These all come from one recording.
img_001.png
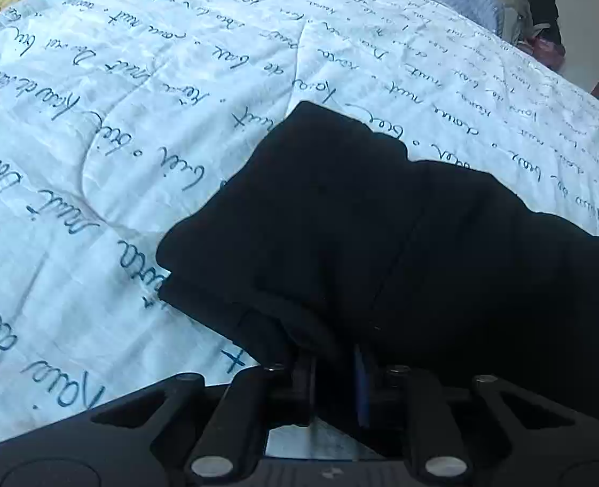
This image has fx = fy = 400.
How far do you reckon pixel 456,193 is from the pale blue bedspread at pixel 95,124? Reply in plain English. Around 23.0 centimetres.
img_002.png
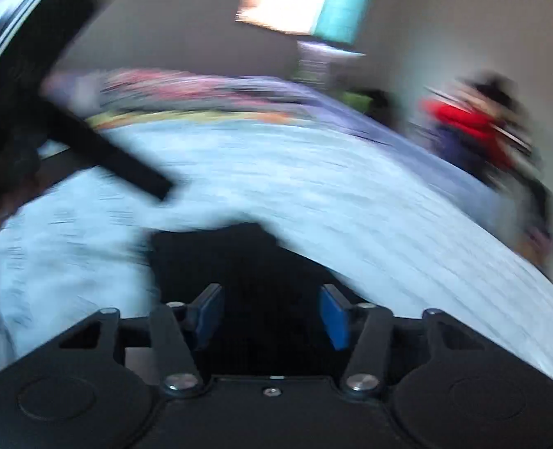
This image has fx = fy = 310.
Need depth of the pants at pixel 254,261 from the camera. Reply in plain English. It's about 28.7 centimetres away.
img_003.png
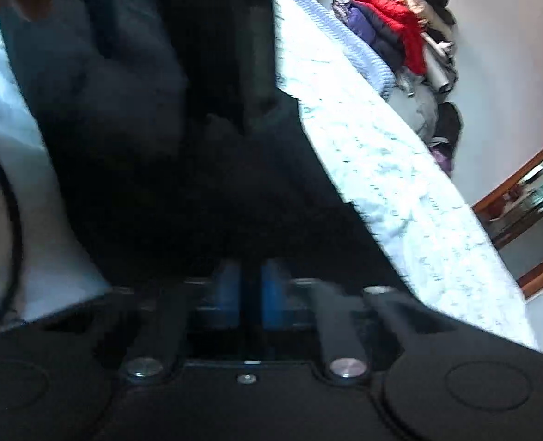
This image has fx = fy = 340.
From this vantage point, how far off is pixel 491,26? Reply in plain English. Its depth is about 182.4 centimetres.
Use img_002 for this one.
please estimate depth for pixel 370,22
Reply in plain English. It's about 234.8 centimetres away.
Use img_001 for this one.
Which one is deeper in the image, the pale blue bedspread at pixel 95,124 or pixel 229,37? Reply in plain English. Farther: pixel 229,37
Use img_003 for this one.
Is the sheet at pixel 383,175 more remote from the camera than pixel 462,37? No
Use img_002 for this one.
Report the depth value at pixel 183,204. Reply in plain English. Depth: 36.7 centimetres.
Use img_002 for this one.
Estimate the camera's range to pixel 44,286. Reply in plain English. It's about 19.8 centimetres away.
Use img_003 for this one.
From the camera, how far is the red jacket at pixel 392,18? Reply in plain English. 164.6 centimetres.
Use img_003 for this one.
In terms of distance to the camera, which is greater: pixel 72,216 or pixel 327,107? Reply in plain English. Pixel 327,107 is the farther one.
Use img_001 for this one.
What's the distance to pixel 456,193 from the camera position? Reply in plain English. Pixel 456,193 sits about 22.2 centimetres away.
